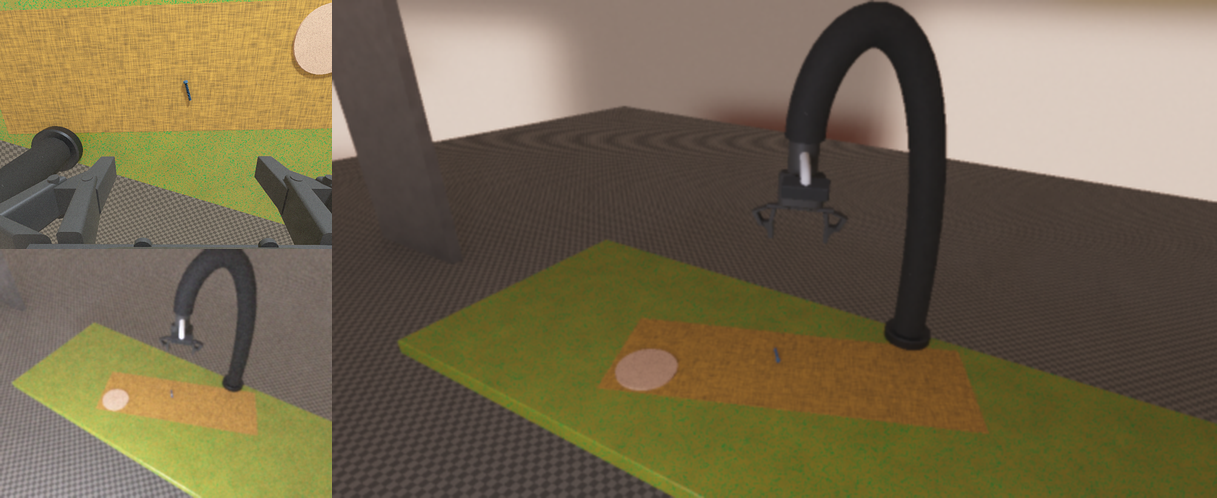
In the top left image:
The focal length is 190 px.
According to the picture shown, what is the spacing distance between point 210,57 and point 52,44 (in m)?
0.260

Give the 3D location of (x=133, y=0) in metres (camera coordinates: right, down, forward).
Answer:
(-0.049, -0.188, 0.290)

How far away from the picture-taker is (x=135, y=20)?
0.299 meters

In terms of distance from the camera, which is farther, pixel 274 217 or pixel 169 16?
pixel 274 217

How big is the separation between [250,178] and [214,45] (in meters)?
0.273

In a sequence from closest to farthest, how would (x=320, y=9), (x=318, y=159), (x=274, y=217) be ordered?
1. (x=320, y=9)
2. (x=318, y=159)
3. (x=274, y=217)

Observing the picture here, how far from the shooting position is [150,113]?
350 mm

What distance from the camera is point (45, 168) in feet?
0.939

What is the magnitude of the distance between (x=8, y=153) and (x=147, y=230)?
40.20 inches

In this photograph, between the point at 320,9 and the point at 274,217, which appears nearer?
the point at 320,9

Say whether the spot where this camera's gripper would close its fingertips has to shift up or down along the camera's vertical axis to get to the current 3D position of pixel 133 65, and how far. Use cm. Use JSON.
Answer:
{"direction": "up", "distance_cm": 12.4}

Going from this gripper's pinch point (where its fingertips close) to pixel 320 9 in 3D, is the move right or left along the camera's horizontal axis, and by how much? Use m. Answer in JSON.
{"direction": "right", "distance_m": 0.221}

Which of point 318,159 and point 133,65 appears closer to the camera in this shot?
point 133,65

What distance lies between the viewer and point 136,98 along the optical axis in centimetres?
34.0

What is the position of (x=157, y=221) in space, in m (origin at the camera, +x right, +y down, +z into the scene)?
(-0.059, 0.671, 1.313)

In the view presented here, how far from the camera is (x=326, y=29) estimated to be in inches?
11.57

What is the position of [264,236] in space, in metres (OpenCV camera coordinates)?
(0.696, 0.791, 1.341)

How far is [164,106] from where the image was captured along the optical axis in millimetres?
345

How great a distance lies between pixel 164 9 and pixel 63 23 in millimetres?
161

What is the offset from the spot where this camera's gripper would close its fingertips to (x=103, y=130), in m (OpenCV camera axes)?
(-0.129, -0.014, 0.253)

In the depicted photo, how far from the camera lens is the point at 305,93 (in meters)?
0.332

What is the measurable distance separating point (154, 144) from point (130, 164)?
0.067 meters

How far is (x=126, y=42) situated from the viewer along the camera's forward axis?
30.9cm

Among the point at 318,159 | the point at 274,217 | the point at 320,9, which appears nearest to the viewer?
the point at 320,9

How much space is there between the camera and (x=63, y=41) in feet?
1.020

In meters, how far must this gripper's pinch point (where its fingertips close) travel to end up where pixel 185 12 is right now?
0.270

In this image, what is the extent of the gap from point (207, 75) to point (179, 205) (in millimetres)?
1122
